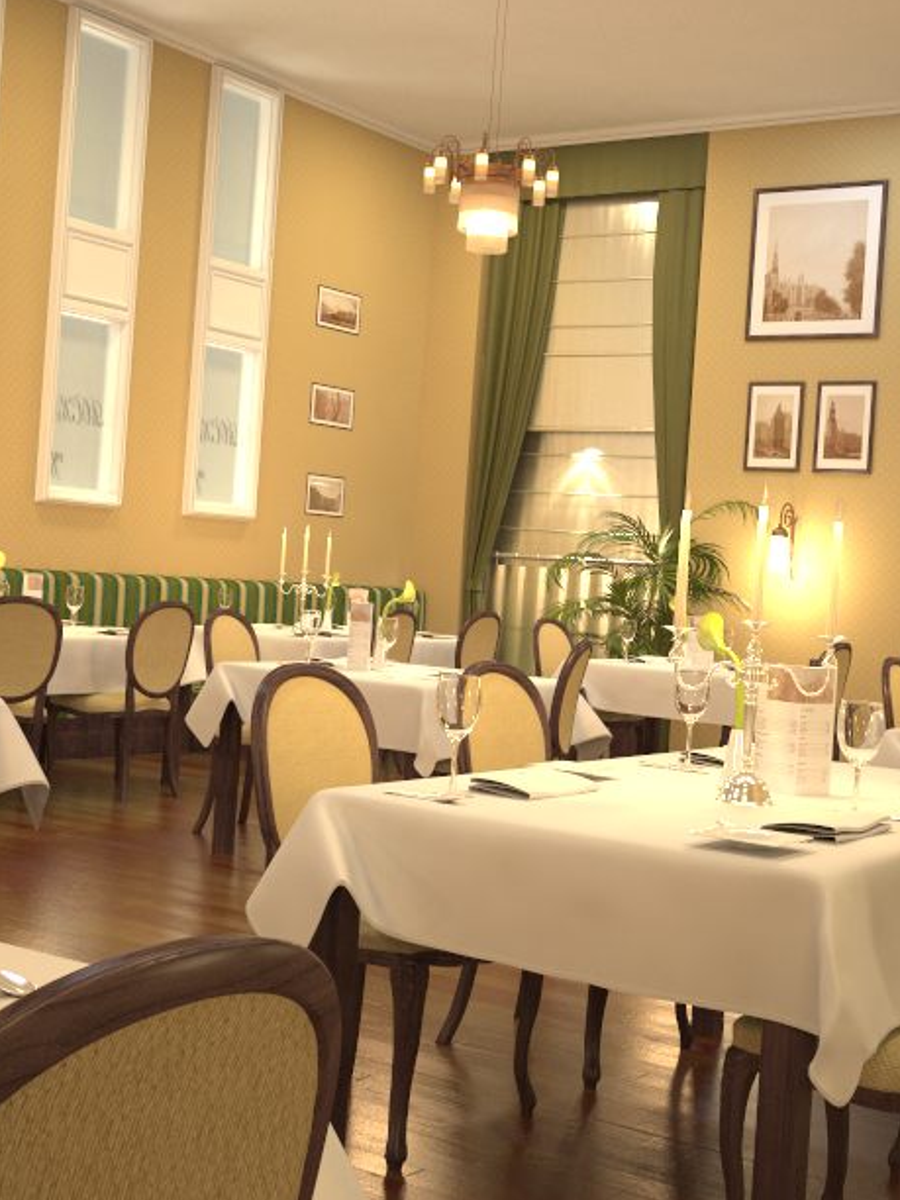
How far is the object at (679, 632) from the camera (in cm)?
935.7
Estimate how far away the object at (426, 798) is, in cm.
323.4
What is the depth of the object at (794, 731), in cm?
370.9
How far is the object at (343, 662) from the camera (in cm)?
725.3
